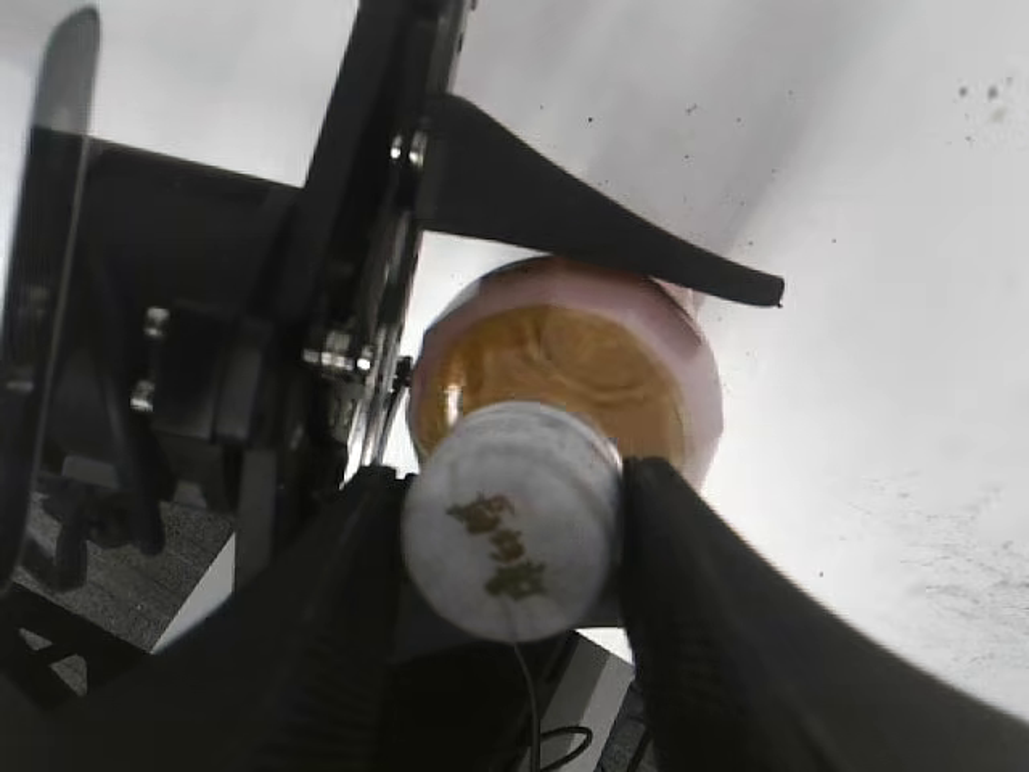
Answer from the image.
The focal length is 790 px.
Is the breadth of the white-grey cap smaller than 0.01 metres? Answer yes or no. No
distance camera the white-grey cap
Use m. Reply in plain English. About 0.101 metres from the camera.
